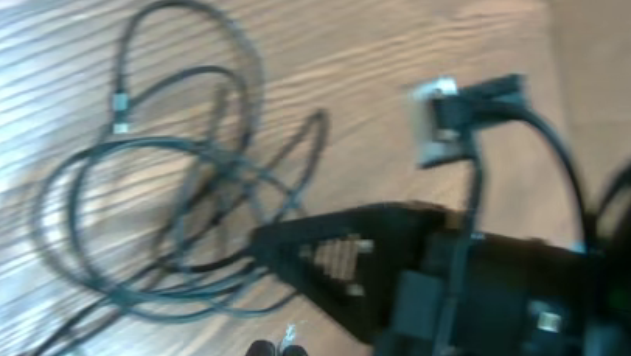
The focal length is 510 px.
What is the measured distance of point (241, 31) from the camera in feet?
1.39

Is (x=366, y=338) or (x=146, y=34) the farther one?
(x=146, y=34)

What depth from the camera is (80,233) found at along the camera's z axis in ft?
1.09

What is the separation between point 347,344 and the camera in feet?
1.66

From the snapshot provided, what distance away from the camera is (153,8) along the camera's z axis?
369 millimetres

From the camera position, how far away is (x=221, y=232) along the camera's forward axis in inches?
16.08

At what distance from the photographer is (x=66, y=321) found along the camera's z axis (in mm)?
325

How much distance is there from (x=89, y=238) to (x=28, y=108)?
0.309 ft

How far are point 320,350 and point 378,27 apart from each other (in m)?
0.34

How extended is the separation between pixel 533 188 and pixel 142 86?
2.022 feet

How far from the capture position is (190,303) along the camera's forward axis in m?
0.39

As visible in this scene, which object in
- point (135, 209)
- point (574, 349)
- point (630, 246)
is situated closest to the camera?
point (630, 246)

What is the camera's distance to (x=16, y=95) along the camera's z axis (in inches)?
12.07

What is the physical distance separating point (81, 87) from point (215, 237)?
0.495ft

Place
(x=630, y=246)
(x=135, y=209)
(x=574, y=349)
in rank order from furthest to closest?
(x=135, y=209) > (x=574, y=349) > (x=630, y=246)

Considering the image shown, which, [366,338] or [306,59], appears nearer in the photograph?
[366,338]

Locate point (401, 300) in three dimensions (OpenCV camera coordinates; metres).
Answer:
(0.036, 0.051, 0.212)

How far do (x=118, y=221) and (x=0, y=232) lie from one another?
75 millimetres

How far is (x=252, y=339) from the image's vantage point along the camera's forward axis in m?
0.43

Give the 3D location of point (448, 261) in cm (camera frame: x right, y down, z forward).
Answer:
(5.3, 3.4, 20.5)

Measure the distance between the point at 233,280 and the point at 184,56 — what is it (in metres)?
0.18

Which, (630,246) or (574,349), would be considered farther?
(574,349)

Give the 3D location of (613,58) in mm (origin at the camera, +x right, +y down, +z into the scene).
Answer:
(438, -176, 774)
